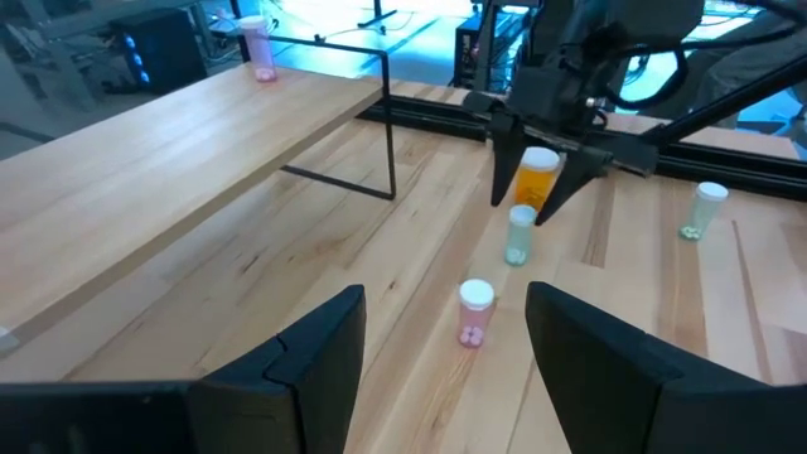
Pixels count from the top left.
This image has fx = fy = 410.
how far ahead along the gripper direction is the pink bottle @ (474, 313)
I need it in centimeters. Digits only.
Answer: 18.5
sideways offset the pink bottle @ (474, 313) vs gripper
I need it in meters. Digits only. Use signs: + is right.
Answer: 0.042
